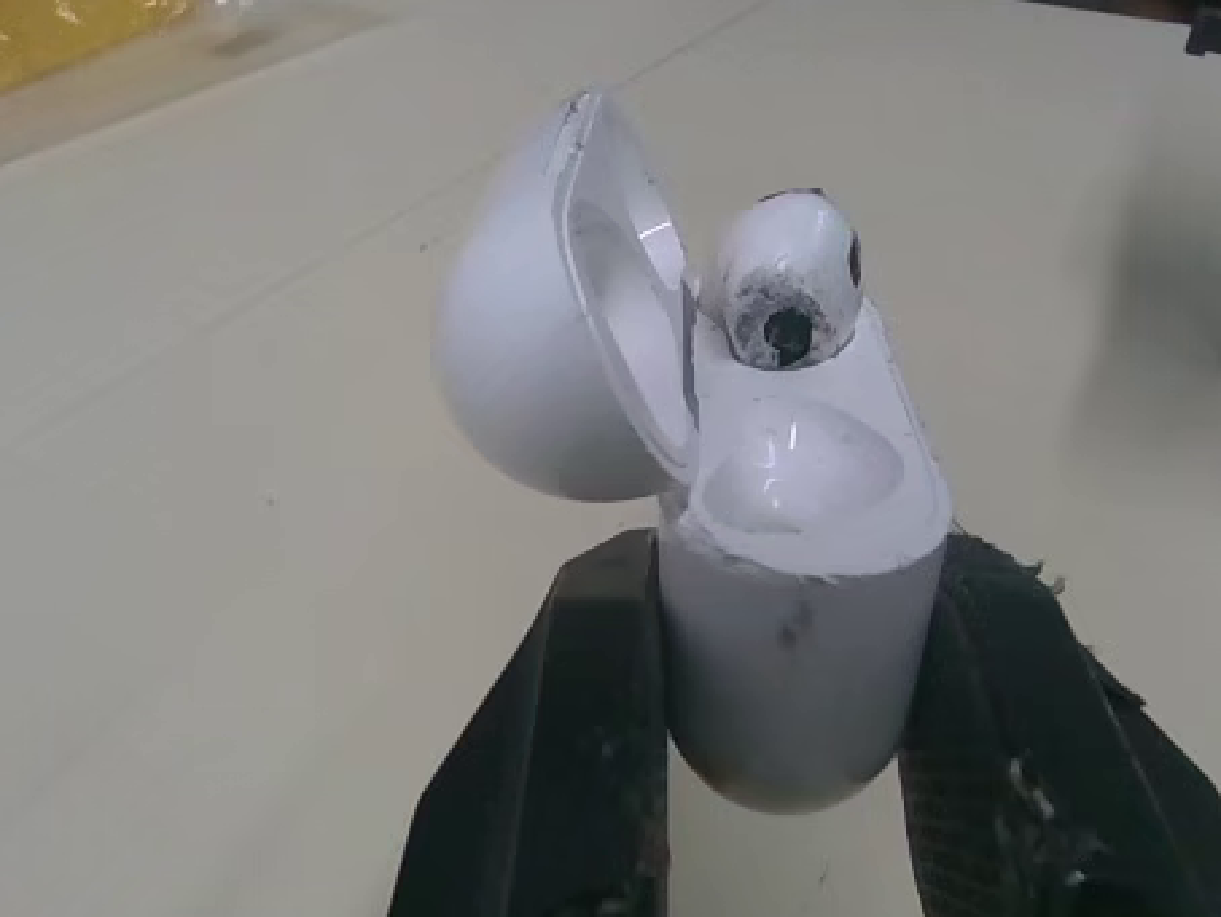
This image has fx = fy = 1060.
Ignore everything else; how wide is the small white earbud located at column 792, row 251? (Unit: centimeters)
1 centimeter
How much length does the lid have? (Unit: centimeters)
3 centimeters
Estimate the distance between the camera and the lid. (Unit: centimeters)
7 centimeters
